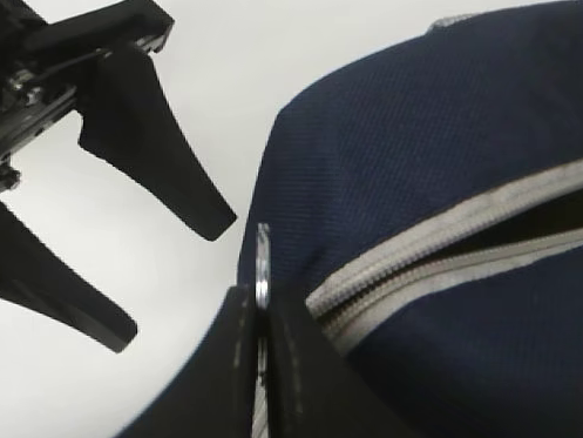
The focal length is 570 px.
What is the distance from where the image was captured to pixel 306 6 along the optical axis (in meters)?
0.570

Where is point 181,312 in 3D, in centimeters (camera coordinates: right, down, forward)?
(-7.6, 6.5, 39.8)

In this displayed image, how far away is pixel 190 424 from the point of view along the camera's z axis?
0.234ft

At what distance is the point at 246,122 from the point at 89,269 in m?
0.177

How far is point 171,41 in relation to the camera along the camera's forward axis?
1.840 ft

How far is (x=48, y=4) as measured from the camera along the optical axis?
616 mm

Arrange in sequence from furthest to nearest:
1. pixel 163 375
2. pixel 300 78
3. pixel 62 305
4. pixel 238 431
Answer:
1. pixel 300 78
2. pixel 163 375
3. pixel 62 305
4. pixel 238 431

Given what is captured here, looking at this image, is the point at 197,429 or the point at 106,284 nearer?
the point at 197,429

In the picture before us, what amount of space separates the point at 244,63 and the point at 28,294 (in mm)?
392

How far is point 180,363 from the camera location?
37.8 cm

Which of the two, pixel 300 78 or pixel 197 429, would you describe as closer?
pixel 197 429

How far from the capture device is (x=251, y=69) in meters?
0.528

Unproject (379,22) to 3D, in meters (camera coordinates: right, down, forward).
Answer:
(0.083, -0.186, 0.545)

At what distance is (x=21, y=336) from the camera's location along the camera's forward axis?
1.309 feet

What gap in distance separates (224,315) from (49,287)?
0.336 feet

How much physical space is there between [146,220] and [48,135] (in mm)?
142

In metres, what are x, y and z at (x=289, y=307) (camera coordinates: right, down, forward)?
(0.000, 0.016, 0.105)

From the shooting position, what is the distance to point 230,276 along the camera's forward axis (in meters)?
0.409

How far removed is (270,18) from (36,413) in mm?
404

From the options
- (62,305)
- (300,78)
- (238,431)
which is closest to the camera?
(238,431)

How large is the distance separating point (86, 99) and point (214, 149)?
258mm

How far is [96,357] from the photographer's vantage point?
0.386 meters

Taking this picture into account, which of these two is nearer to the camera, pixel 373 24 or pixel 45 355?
pixel 45 355
